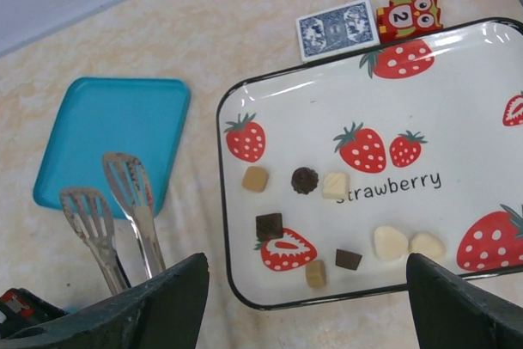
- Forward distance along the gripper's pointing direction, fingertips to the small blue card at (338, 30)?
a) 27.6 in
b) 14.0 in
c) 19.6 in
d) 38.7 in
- b
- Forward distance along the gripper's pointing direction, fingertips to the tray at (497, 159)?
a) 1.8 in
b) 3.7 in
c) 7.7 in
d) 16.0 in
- c
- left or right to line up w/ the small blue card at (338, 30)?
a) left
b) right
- b
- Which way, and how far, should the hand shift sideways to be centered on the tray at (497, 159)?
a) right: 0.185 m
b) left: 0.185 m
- a
